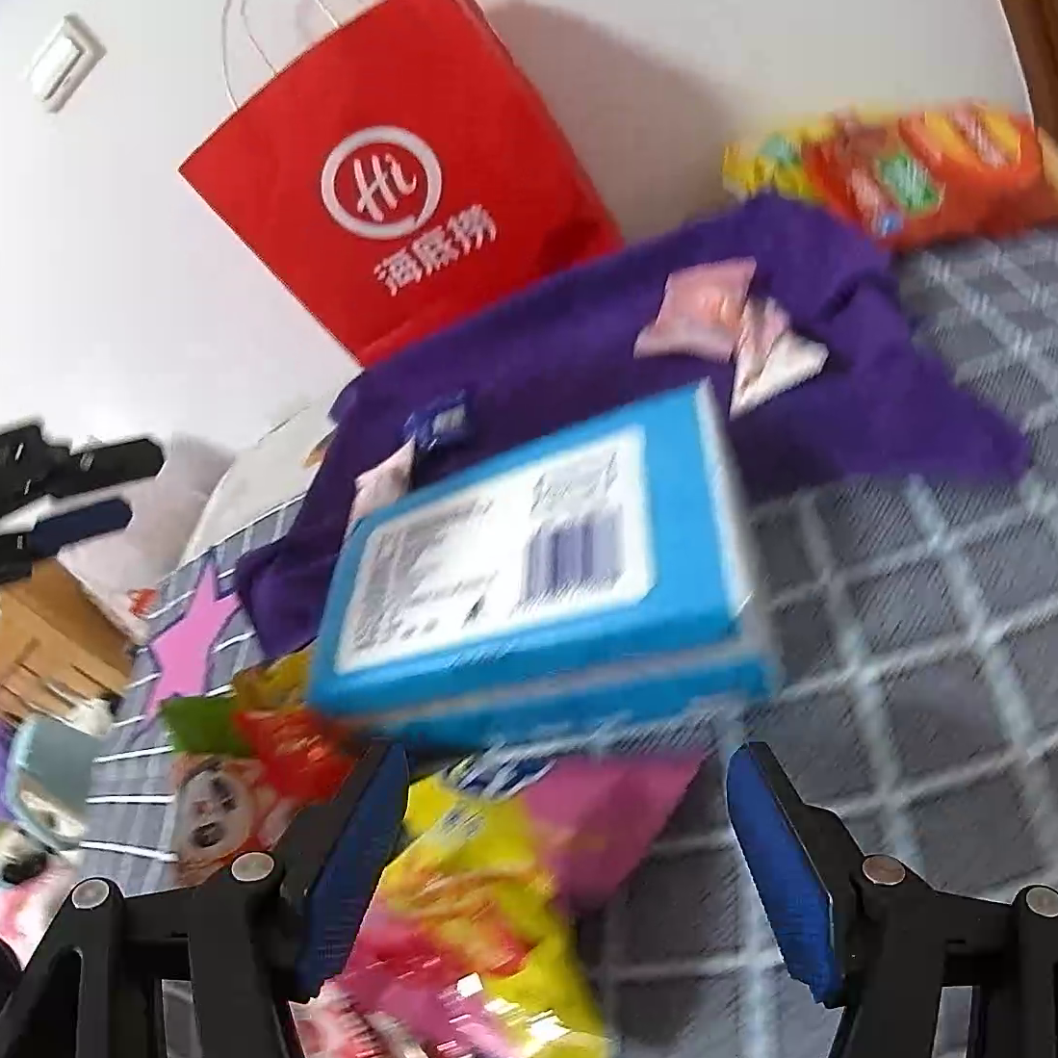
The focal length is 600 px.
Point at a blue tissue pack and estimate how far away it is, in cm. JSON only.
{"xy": [575, 587], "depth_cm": 16.0}
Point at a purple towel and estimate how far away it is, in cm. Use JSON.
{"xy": [543, 361], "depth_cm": 34.6}
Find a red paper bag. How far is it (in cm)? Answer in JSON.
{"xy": [403, 179], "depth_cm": 30.8}
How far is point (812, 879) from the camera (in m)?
0.07
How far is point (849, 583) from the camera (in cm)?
18.2
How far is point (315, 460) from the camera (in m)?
0.47
